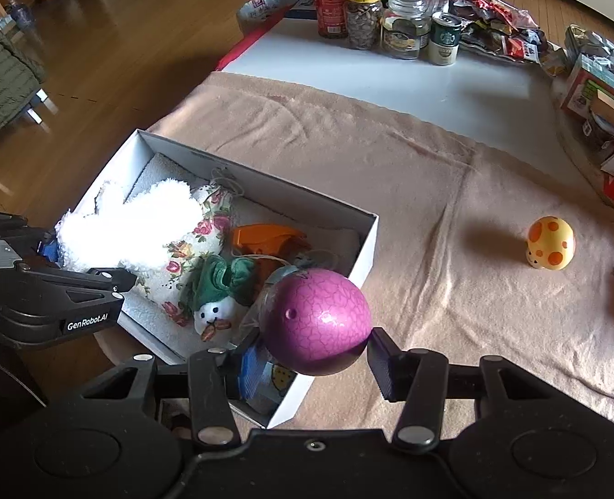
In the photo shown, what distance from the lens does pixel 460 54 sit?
48.1 centimetres

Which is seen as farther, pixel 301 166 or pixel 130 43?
pixel 130 43

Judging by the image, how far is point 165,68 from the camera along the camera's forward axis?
1238 mm

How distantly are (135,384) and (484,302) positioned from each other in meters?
0.340

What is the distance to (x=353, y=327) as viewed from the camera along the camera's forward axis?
113mm

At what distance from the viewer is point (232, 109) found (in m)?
0.466

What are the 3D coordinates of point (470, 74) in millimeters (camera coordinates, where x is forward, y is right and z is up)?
(458, 265, 291)

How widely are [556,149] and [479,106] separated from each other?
0.135 meters

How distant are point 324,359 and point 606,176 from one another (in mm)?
472

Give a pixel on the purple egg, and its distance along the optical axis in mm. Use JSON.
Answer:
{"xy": [317, 321], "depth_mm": 108}

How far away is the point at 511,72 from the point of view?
1.491 ft

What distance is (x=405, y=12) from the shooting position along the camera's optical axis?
0.407m

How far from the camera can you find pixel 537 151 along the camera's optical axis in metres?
0.387

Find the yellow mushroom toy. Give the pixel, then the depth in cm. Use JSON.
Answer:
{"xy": [550, 242], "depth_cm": 27.9}

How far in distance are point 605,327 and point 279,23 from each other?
2.429 ft

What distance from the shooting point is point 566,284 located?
31.2 cm

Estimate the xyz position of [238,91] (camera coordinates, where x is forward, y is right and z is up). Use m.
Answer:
(0.483, -0.108, 0.247)

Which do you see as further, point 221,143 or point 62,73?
point 62,73

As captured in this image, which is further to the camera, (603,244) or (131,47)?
(131,47)
